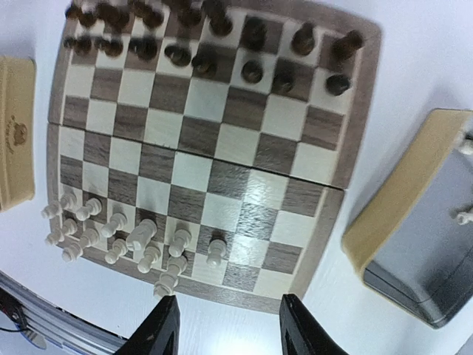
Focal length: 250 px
The pawn at pixel (x=337, y=84) is how far from the camera, in centimetres? Digits only.
=> 15.9
The square wooden chessboard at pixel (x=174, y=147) is how far from the camera, in centimetres? Digits only.
=> 20.0
Determine whether the gripper is lined up with the pawn at pixel (x=337, y=84) to a tolerance of 4.9 centimetres. Write 1 for yes and 0 for no.
=> 0
The square wooden chessboard left of the gripper? Write 1 for yes and 0 for no.
=> 1
